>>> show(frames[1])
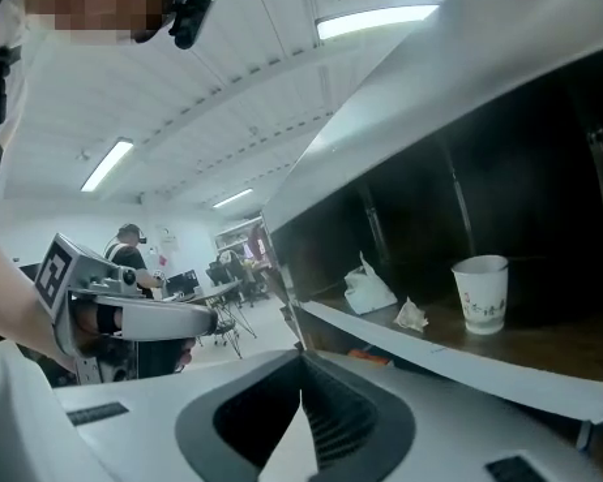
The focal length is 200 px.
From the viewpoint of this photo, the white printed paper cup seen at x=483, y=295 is 0.17 m away.
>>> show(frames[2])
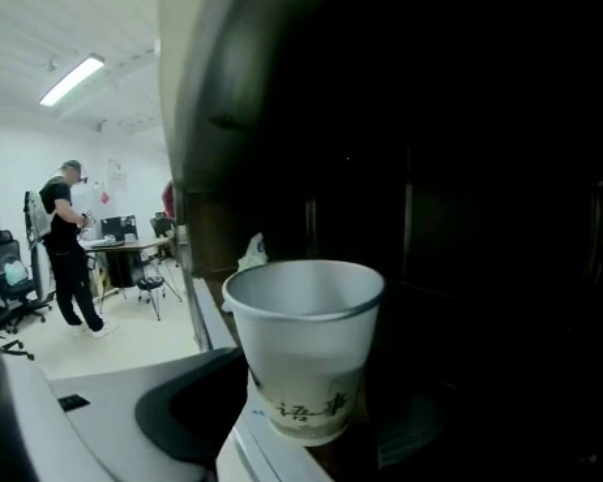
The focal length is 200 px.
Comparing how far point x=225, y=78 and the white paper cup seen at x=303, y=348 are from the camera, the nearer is the white paper cup seen at x=303, y=348.
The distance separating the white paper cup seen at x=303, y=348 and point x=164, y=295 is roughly 2.66 m.
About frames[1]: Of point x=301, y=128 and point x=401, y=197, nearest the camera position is point x=401, y=197.
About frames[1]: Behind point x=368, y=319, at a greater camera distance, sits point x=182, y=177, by 3.02 m.
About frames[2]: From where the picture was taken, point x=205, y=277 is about 0.46 m away.
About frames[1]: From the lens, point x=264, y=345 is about 1.86 m away.
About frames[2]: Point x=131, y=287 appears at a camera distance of 2.22 m.
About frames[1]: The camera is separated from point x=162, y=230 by 3.37 m.
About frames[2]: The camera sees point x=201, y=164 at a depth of 0.27 m.
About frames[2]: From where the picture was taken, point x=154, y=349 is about 1.11 m away.
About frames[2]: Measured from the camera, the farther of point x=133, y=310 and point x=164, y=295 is point x=164, y=295.
